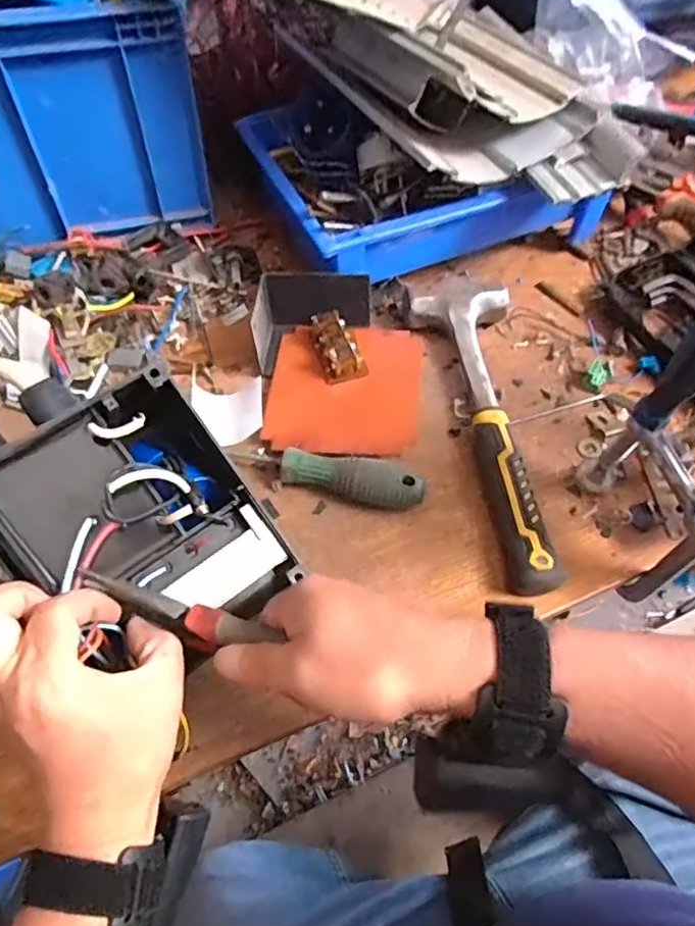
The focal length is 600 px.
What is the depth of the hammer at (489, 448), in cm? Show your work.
Opposite edges: (452, 280), (515, 594)
Real size across the view ≈ 26.3 cm
Size in pixels = sqrt((515 - 452)^2 + (594 - 280)^2) = 320 px
Distance from the camera = focal length * real size / size in pixels = 600 * 26.3 / 320 = 49.3 cm
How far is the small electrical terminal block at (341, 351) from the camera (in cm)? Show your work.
Opposite edges: (322, 314), (348, 380)
Real size across the view ≈ 6.2 cm
Size in pixels = sqrt((348 - 322)^2 + (380 - 314)^2) = 71 px
Distance from the camera = focal length * real size / size in pixels = 600 * 6.2 / 71 = 52.4 cm
